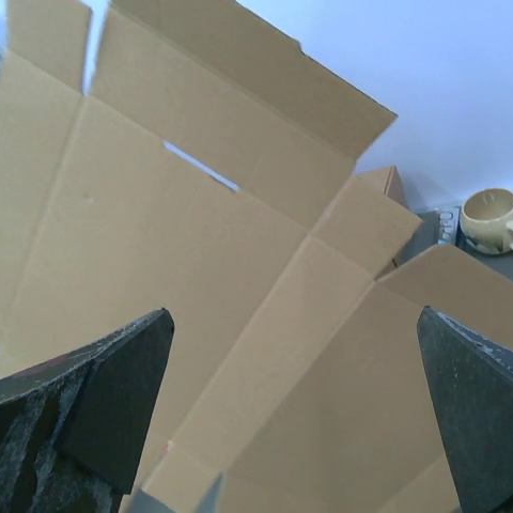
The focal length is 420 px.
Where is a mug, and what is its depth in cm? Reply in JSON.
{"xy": [493, 214], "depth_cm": 69.3}
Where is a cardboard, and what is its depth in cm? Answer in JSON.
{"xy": [191, 187], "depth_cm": 29.8}
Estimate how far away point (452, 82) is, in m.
0.692
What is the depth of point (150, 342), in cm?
12.8
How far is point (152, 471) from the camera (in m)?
0.403
